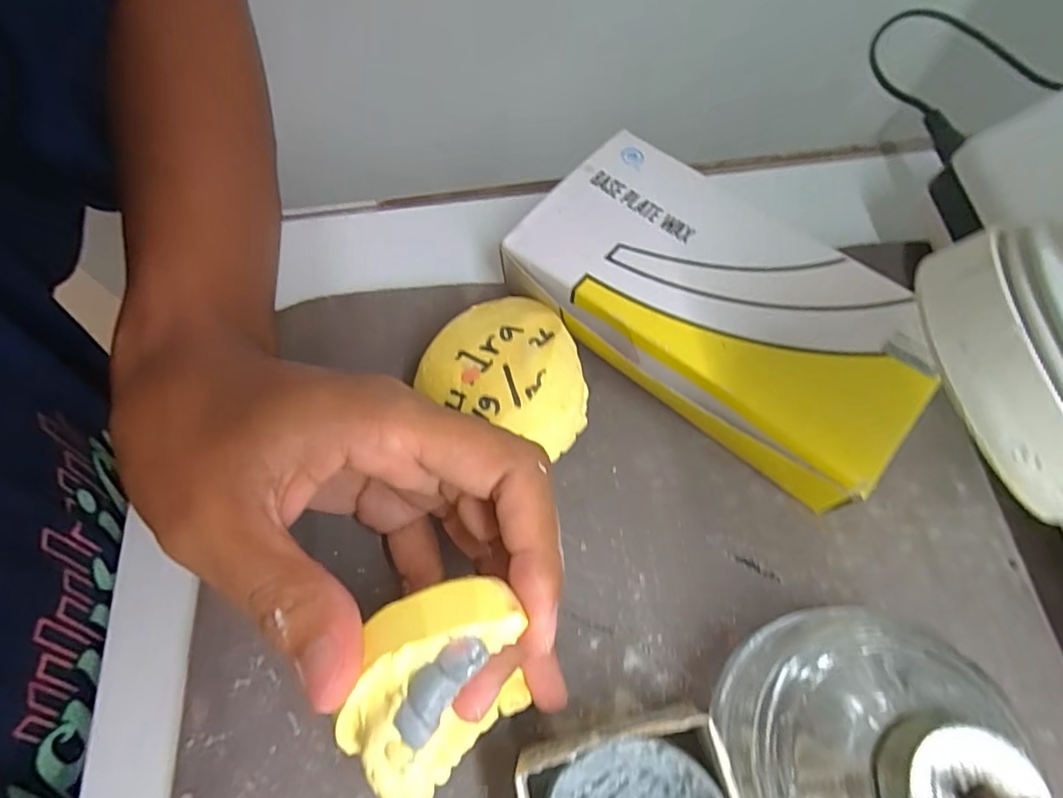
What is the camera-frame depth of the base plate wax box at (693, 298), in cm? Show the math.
Opposite edges: (559, 181), (909, 431)
True span parallel to the image plane: about 16.3 cm
Span in pixels = sqrt((909 - 559)^2 + (431 - 181)^2) = 430 px
Focal length: about 560 px
Depth = focal length * true span / span in pixels = 560 * 16.3 / 430 = 21.2 cm
